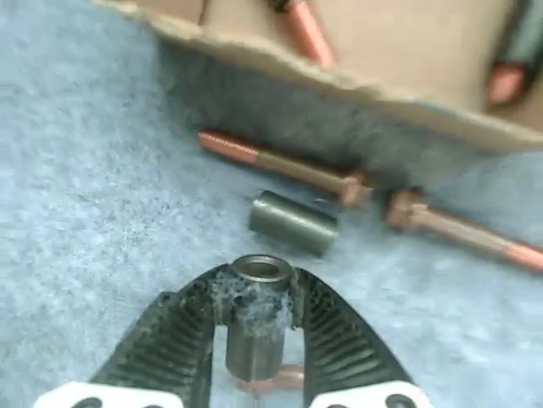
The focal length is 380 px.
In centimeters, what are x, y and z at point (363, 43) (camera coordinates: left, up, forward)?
(-3.2, 6.2, 14.8)

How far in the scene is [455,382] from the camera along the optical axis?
16.0 centimetres

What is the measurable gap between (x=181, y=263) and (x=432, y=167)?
11.5 cm

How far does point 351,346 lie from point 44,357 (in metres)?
0.18

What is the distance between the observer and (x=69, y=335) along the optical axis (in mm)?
189

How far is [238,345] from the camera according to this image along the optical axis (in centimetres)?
11.0

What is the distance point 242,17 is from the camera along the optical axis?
0.15m

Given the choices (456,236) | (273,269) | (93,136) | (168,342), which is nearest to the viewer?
(168,342)

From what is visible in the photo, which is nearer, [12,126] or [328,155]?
[328,155]

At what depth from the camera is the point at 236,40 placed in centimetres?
10.9

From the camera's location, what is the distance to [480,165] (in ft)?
0.49

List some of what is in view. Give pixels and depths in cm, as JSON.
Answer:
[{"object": "sleeve", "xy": [253, 348], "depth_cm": 10.8}]

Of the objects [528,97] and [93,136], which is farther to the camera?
[93,136]

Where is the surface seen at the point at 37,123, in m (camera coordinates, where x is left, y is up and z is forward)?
(0.113, 0.037, 0.177)

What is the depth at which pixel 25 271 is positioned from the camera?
0.19 metres

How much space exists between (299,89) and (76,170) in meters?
0.11

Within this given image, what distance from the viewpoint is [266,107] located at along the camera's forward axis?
0.16 m

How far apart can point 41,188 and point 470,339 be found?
20.2 centimetres
